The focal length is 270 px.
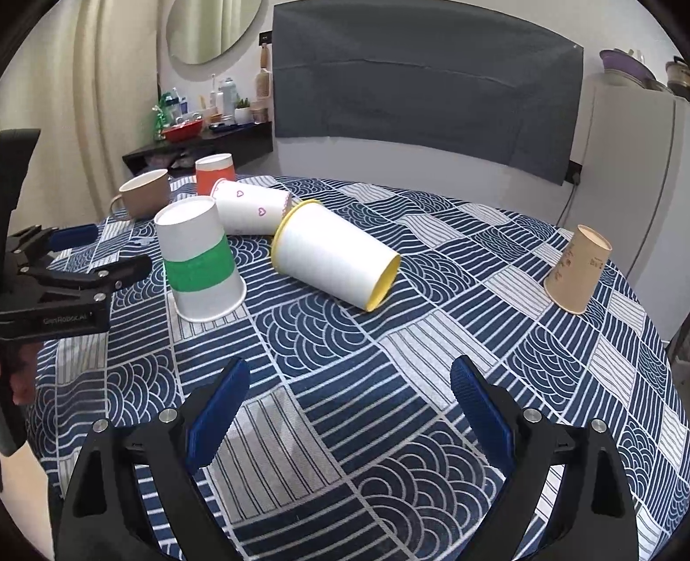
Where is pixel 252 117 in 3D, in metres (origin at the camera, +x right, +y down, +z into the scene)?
(-0.375, -0.661, 0.911)

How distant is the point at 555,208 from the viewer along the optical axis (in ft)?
2.64

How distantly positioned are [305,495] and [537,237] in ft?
1.56

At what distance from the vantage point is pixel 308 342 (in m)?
0.20

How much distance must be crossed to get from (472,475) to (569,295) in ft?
0.75

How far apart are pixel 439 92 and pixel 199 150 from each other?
0.87m

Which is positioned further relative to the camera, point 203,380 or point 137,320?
point 137,320

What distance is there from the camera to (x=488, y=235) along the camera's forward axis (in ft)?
1.17

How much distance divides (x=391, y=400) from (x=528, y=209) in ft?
3.39

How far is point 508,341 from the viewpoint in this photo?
7.97 inches

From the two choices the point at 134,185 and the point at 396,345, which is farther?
the point at 134,185

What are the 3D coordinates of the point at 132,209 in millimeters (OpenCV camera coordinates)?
(-364, -124, 346)

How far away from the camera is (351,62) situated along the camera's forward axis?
28.34 inches

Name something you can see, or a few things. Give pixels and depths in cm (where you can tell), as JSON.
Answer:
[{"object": "blue patterned cloth", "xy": [435, 345], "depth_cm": 20.1}, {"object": "tan paper cup", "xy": [576, 270], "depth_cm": 21.4}, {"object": "orange-banded cup", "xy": [215, 171], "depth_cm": 31.5}, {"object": "green band", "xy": [200, 261]}, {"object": "beige mug", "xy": [142, 193], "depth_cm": 33.7}, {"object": "yellow-rimmed white cup", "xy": [334, 261], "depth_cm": 20.6}]

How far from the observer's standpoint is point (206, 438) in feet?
0.22

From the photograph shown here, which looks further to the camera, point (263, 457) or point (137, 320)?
point (137, 320)

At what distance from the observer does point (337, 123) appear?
0.88m

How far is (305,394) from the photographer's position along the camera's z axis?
166mm
